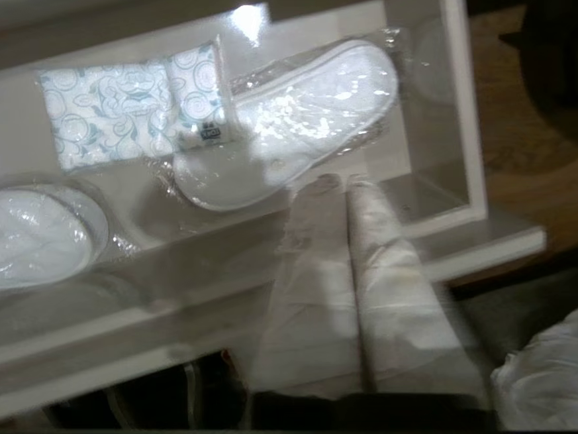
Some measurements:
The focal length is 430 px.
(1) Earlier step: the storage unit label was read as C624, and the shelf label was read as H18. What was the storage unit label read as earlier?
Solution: The storage unit label was read as C624.
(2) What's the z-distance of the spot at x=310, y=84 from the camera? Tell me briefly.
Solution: That's 18.1 inches.
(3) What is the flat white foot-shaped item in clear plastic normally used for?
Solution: It looks like a disposable slipper, which is worn on the foot indoors.
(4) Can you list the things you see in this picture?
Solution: I can see a patterned blue and white packet, white items wrapped in clear plastic, a white drawer or tray, two pale gripper fingers and some crumpled white material at the lower right.
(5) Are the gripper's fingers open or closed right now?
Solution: The gripper looks closed or very nearly closed, with its two fingertips close together.
